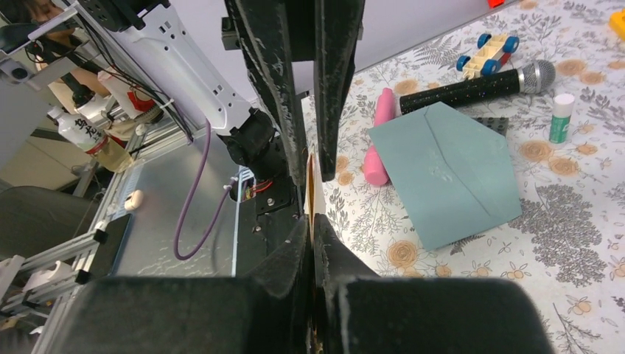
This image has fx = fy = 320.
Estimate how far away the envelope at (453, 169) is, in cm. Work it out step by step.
Physical span ≈ 16.0 cm
Edge pixels: (397, 190), (508, 149)
Span in the image = sqrt((508 - 397)^2 + (190 - 149)^2) = 118 px
Depth = focal length * physical span / span in the image = 320 * 16.0 / 118 = 43.4 cm
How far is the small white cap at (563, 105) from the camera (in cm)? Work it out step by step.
Physical span ≈ 2.8 cm
Edge pixels: (563, 94), (563, 117)
Span in the image = 117 - 94 = 23 px
Depth = focal length * physical span / span in the image = 320 * 2.8 / 23 = 39.0 cm
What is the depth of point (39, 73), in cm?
72.5
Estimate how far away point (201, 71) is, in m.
0.461
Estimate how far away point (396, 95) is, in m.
0.639
